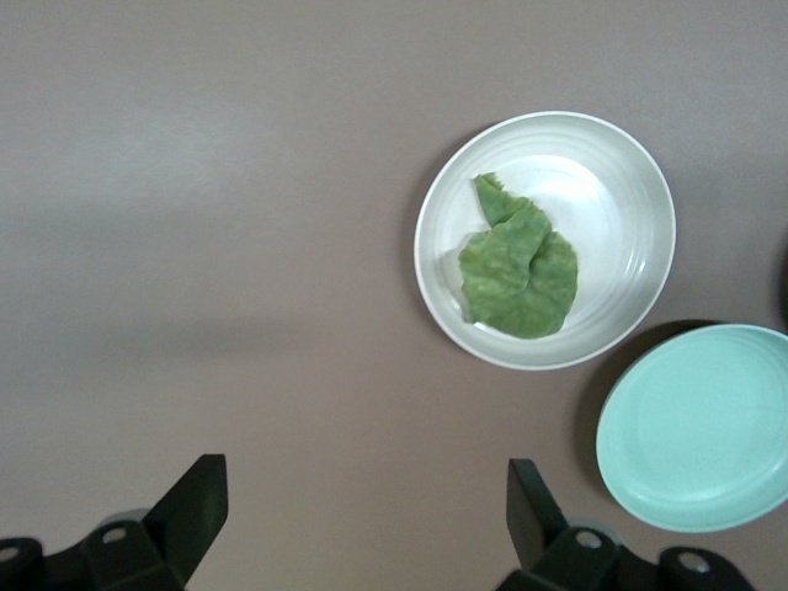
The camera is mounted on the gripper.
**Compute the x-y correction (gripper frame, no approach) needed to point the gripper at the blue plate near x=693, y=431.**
The gripper should go 27.5 cm to the right and 7.8 cm down.

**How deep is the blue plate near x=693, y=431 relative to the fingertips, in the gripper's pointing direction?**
25.5 cm ahead.

